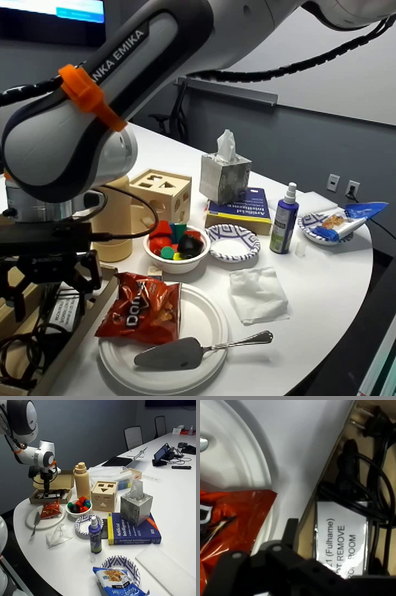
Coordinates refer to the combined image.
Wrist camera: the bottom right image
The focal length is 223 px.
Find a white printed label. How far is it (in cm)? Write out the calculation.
Location: (341, 534)
Edges: (315, 539), (366, 540)
Span in the image = sqrt((366 - 315)**2 + (540 - 539)**2) = 51 px
True span ~ 4.2 cm
Depth = focal length * true span / span in the image = 223 * 4.2 / 51 = 18.4 cm
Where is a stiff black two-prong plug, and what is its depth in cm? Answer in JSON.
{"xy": [377, 423], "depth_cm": 19.4}
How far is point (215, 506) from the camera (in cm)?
17.9
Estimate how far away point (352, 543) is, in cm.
18.5
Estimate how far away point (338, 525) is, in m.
0.182
